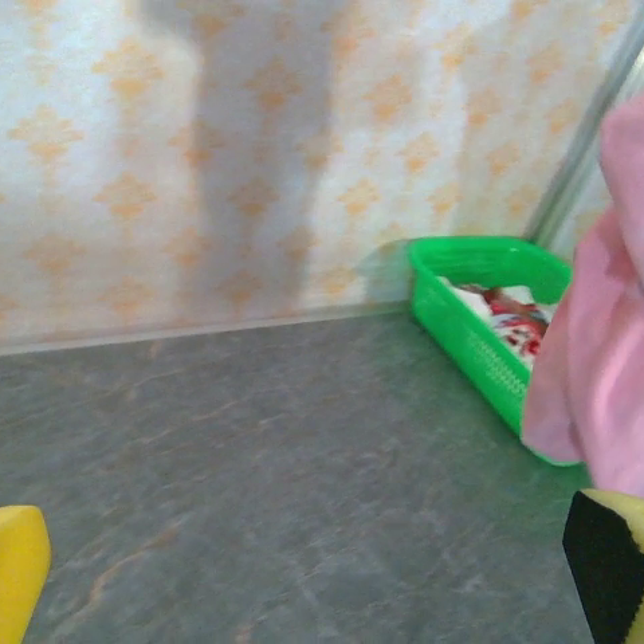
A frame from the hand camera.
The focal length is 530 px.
1. i need the depth for the pink cloth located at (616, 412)
Answer in cm. Tell me briefly.
Depth: 28.4 centimeters.
2. In which lateral direction, left or right, does the pink cloth sit relative to the gripper? Tell me briefly.
Pretty sure it's right.
